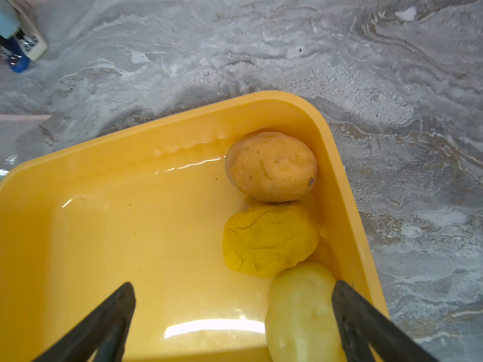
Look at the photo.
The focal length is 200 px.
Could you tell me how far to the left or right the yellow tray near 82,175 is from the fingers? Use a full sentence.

The off-center distance of the yellow tray near 82,175 from the gripper centerline is 0.192 m left.

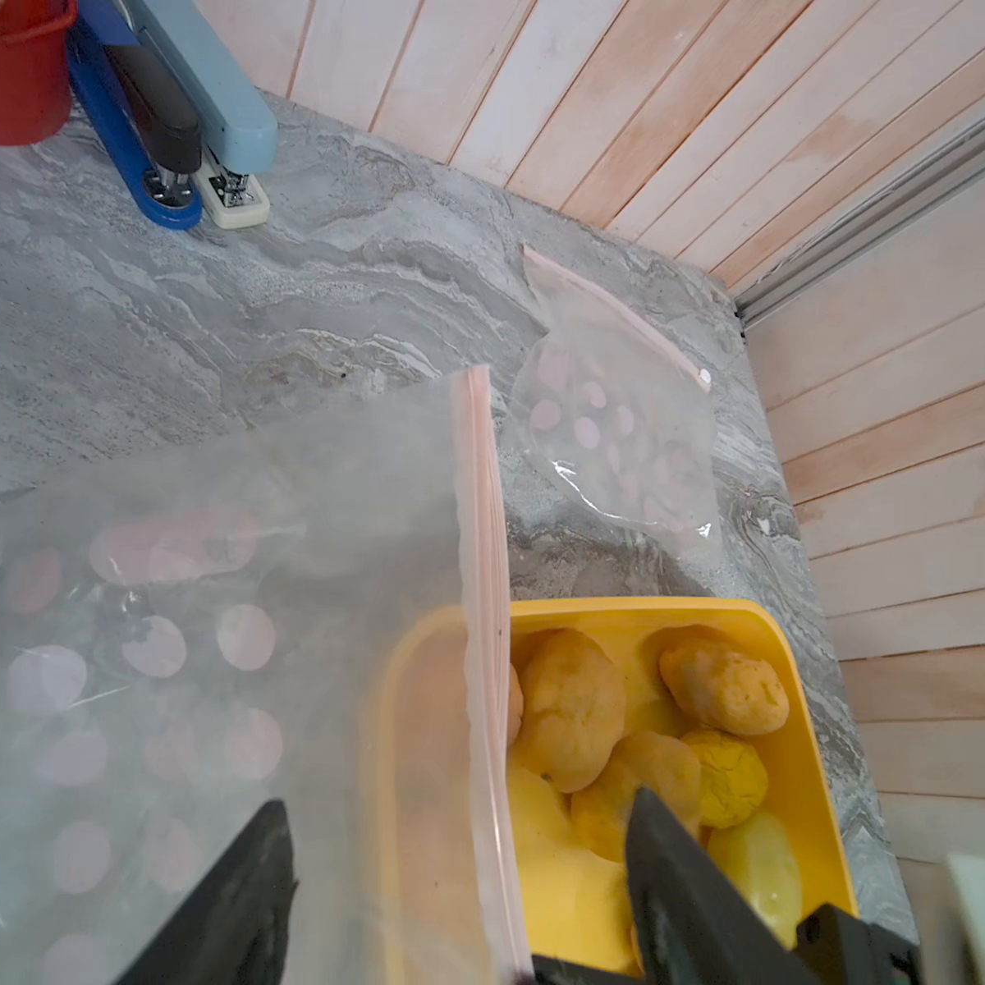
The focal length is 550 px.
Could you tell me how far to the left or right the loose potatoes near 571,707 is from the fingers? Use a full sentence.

The off-center distance of the loose potatoes near 571,707 from the gripper centerline is 0.064 m right.

